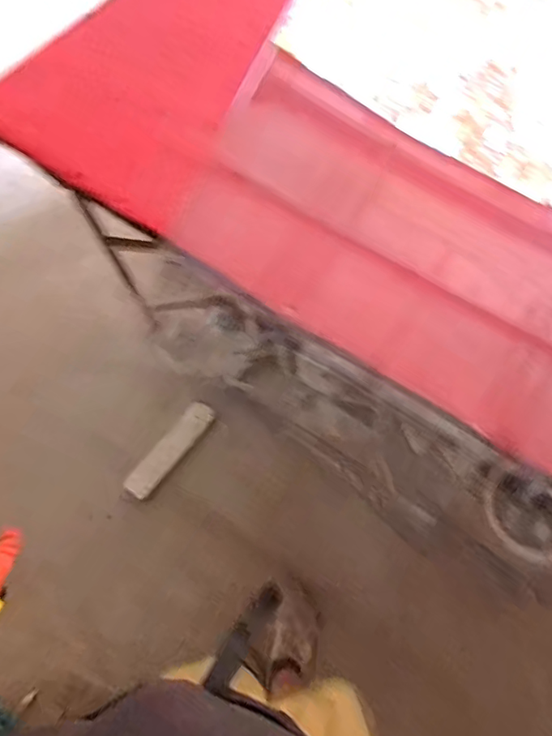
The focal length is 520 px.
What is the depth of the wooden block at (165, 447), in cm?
165.7
